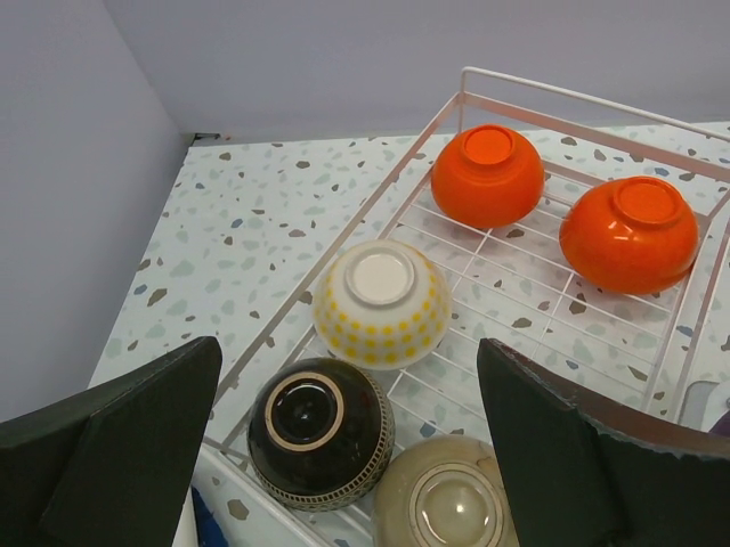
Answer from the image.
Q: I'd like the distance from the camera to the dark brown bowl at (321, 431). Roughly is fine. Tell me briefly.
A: That's 28 cm.
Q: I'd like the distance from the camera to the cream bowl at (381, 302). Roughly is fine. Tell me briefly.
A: That's 33 cm.
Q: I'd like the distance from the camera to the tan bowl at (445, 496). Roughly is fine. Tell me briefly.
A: That's 26 cm.
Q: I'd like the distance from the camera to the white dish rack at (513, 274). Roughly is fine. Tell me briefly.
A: That's 45 cm.
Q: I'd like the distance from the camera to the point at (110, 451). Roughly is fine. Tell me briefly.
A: That's 9 cm.
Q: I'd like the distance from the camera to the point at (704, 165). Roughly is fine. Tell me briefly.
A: That's 36 cm.
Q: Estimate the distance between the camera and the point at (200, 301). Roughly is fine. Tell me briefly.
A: Maybe 48 cm.
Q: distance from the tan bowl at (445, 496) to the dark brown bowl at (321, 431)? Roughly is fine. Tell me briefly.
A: That's roughly 8 cm.
